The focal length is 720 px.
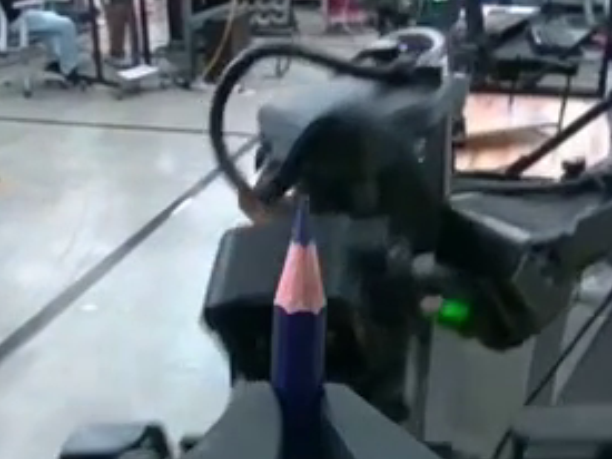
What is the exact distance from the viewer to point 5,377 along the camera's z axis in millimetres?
2318

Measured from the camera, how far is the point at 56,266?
3.099 meters

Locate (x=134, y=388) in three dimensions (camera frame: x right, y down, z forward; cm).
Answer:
(-56.1, 52.1, 228.7)

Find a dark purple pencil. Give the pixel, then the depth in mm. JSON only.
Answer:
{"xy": [294, 370], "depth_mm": 98}

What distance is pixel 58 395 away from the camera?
223.5 centimetres

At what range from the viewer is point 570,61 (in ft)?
7.010

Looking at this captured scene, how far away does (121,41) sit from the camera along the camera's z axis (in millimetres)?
5856

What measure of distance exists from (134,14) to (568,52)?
4.376 meters

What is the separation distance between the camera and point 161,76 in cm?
596.0

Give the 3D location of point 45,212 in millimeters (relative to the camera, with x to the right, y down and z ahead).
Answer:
(-1346, -85, 3643)

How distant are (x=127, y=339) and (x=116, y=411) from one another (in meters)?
0.413

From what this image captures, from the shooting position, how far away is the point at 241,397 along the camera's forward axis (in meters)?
0.098

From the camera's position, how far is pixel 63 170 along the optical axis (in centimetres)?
426.1
